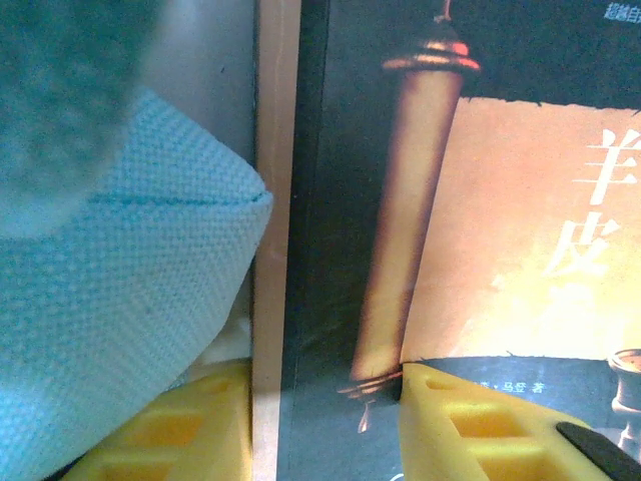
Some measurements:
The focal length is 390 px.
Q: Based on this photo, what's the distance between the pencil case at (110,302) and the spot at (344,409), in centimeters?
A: about 6.1 cm
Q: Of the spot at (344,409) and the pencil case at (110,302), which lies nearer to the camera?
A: the pencil case at (110,302)
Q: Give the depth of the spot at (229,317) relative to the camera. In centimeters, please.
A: about 7.6 cm
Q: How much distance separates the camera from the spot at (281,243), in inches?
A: about 2.7 in
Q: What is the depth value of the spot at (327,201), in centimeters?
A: about 6.8 cm
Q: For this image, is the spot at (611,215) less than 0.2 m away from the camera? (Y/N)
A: Y
